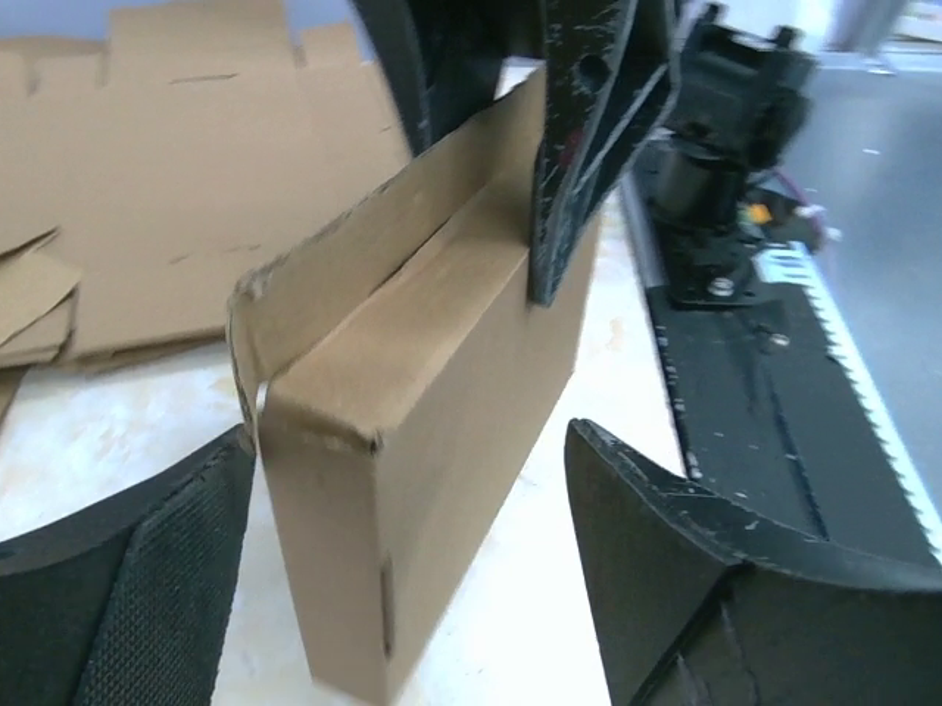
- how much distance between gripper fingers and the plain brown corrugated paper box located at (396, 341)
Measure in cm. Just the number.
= 2
